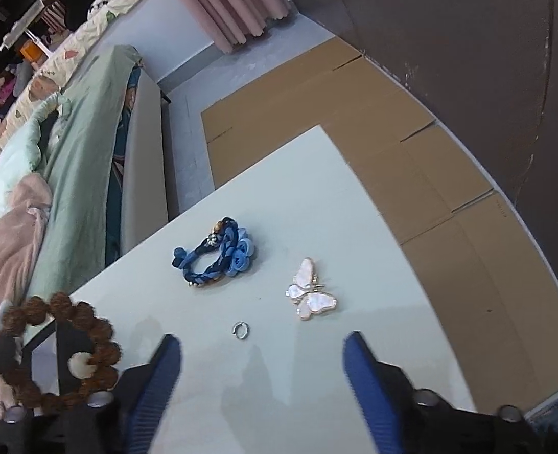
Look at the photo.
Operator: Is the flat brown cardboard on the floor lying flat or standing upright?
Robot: The cardboard is lying flat on the floor.
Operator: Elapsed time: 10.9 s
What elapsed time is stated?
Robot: The stated elapsed time is 10.9 seconds.
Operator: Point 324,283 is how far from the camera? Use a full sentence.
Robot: From the lens, point 324,283 is about 0.210 metres away.
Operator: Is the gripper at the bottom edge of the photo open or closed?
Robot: It is open.
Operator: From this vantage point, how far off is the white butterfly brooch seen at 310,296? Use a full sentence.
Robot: From where the picture was taken, the white butterfly brooch seen at 310,296 is about 0.204 metres away.
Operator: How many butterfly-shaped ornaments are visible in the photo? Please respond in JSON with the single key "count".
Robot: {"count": 1}
